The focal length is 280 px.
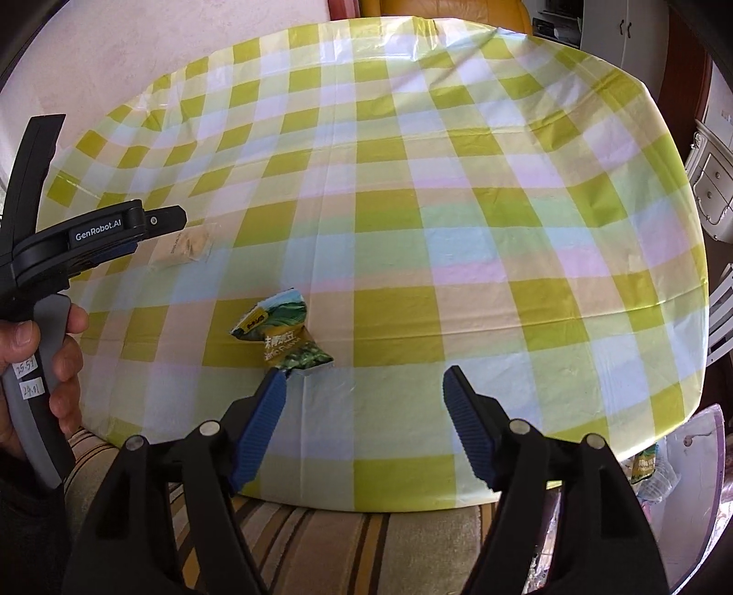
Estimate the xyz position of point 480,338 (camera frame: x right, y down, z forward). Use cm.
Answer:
(7.4, 2.4, 17.0)

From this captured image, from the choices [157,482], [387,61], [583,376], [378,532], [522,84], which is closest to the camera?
[157,482]

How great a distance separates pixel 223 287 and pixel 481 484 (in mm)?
234

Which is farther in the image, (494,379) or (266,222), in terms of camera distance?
(266,222)

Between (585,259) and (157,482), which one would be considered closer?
(157,482)

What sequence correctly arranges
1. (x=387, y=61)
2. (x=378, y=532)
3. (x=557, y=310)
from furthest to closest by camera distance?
1. (x=387, y=61)
2. (x=557, y=310)
3. (x=378, y=532)

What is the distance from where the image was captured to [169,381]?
174mm

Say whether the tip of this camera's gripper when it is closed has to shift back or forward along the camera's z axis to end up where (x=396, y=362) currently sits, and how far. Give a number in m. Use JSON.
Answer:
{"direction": "forward", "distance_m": 0.040}

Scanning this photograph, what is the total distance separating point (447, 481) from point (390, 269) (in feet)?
0.484

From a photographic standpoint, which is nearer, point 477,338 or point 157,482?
point 157,482

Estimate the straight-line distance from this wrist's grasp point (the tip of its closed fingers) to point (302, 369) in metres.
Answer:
0.047

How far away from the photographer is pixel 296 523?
0.389 feet

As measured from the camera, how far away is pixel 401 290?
0.195 metres

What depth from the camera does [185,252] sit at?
223 millimetres

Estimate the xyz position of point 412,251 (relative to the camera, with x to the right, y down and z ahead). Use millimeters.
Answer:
(36, -39, 212)

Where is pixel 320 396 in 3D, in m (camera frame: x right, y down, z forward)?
(-0.027, 0.057, 0.162)

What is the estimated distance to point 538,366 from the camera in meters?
0.154

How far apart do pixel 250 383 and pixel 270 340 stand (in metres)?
0.043

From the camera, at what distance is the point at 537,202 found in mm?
227

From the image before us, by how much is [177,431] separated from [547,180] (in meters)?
0.407

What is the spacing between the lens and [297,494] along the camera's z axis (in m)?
0.132

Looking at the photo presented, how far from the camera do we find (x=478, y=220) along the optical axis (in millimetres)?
223

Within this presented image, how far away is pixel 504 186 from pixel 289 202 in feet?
0.708

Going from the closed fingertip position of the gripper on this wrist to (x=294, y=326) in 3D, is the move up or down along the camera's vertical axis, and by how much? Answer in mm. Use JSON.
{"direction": "up", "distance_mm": 22}

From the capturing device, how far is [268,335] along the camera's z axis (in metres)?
0.153

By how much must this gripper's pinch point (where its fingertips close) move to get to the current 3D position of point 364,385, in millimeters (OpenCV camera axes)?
(-2, 14, 34)

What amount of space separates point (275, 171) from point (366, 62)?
0.290 m
